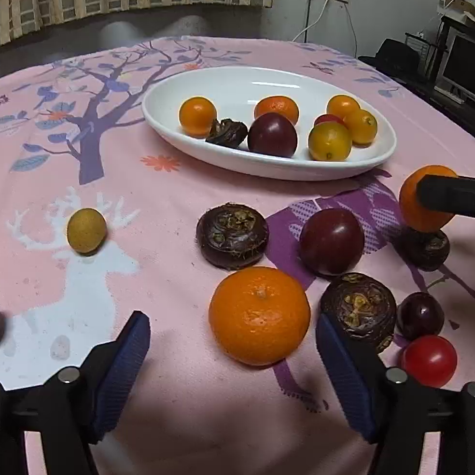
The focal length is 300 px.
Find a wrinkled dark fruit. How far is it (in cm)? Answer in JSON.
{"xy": [231, 234], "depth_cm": 16.6}
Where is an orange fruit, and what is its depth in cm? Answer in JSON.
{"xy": [258, 308], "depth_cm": 11.7}
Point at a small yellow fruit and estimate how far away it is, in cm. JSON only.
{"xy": [87, 228], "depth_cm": 16.3}
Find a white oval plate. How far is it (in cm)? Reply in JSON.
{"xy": [234, 88], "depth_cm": 34.1}
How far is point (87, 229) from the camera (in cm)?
16.3
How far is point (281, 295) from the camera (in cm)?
12.1
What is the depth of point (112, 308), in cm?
14.7
